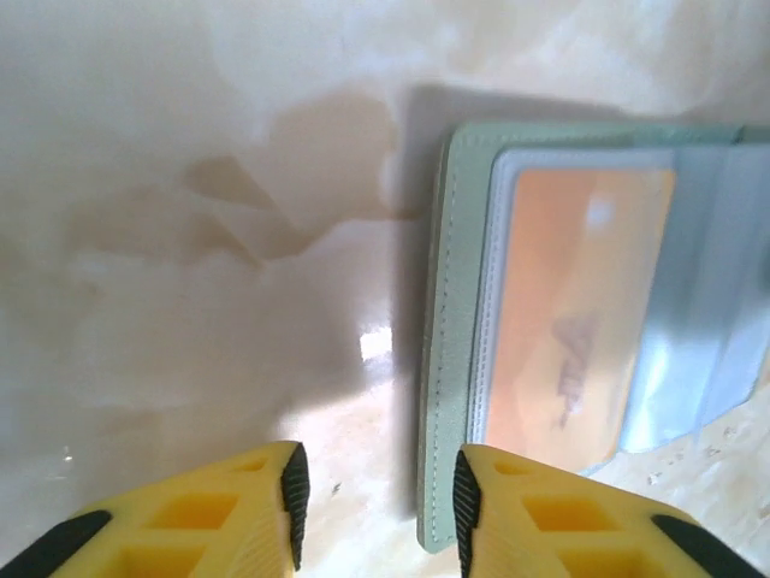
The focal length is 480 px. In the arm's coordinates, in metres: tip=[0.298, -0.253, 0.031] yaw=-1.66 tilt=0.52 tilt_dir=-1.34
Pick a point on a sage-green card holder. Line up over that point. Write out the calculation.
Sage-green card holder: at (448, 363)
Where the gripper would land: (346, 424)
Offset right in the picture ≈ 0.022 m
Offset up in the picture ≈ 0.015 m
Picture right, in the arm's axes = (cos(yaw), sin(yaw)) = (cos(-1.66), sin(-1.66)) = (-0.089, -0.996)
Picture up, in the arm's axes = (-sin(yaw), cos(yaw)) = (0.996, -0.089)
Move = offset right · picture right + offset up · picture up = 0.022 · (-0.089, -0.996) + 0.015 · (0.996, -0.089) = (0.013, -0.023) m
Target = tip + move = (0.298, -0.253) + (0.013, -0.023) = (0.311, -0.276) m
Length of the move = √(0.013² + (-0.023)²) = 0.026 m
Lined up before moving (within 0.02 m)? 0.026 ≥ 0.02, so no
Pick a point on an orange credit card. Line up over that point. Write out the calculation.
Orange credit card: at (578, 313)
Where the gripper would land: (346, 424)
Offset right in the picture ≈ 0.059 m
Offset up in the picture ≈ 0.020 m
Picture right, in the arm's axes = (cos(yaw), sin(yaw)) = (cos(-1.66), sin(-1.66)) = (-0.089, -0.996)
Picture up, in the arm's axes = (-sin(yaw), cos(yaw)) = (0.996, -0.089)
Move = offset right · picture right + offset up · picture up = 0.059 · (-0.089, -0.996) + 0.020 · (0.996, -0.089) = (0.015, -0.061) m
Target = tip + move = (0.298, -0.253) + (0.015, -0.061) = (0.313, -0.314) m
Length of the move = √(0.015² + (-0.061)²) = 0.063 m
Lined up before moving (within 0.02 m)? 0.063 ≥ 0.02, so no
